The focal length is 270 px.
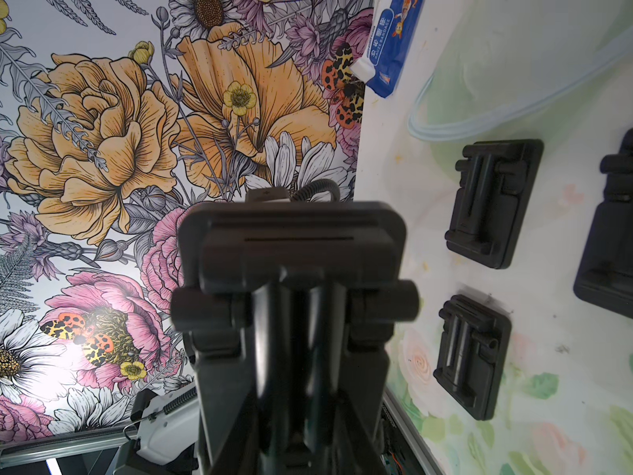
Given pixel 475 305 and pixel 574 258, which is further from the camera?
pixel 475 305

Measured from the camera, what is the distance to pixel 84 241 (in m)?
0.538

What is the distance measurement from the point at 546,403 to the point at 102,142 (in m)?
0.748

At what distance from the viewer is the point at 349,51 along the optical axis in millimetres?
583

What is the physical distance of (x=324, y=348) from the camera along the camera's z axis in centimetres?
7.5

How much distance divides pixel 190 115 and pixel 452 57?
1.512 feet

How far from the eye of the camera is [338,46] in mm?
573

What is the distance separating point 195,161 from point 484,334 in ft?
1.858

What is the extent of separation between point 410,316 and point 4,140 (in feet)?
2.441

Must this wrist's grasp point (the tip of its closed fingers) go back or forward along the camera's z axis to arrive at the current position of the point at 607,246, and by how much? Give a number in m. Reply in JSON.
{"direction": "forward", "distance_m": 0.108}

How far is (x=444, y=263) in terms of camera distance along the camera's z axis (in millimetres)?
363

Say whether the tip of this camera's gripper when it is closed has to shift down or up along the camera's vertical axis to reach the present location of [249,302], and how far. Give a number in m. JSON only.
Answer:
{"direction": "up", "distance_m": 0.037}

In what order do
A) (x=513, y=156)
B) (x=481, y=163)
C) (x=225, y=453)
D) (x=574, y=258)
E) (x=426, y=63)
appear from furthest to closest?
(x=426, y=63)
(x=481, y=163)
(x=513, y=156)
(x=574, y=258)
(x=225, y=453)

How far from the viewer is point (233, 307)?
0.074 m

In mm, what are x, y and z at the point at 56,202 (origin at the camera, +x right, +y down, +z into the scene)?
(-535, -67, 505)

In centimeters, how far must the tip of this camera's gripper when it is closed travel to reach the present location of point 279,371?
2.5

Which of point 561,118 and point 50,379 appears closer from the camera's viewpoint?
point 561,118

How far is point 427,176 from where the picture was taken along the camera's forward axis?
0.390m

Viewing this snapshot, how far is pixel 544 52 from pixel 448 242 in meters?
0.174

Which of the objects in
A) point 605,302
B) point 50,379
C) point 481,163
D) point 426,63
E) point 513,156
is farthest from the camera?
point 50,379

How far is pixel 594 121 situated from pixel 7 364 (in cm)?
106.5

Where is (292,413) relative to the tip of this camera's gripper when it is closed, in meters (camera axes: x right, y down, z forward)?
(0.000, -0.004, -0.014)

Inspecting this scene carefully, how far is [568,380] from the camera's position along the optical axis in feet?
0.767

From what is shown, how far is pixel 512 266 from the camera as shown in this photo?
0.279 m

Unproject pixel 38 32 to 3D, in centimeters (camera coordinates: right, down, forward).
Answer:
(-48.0, -33.0, 43.4)

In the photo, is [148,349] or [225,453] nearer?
[225,453]

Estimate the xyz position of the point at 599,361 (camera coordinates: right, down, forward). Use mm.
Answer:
(213, 88, 215)
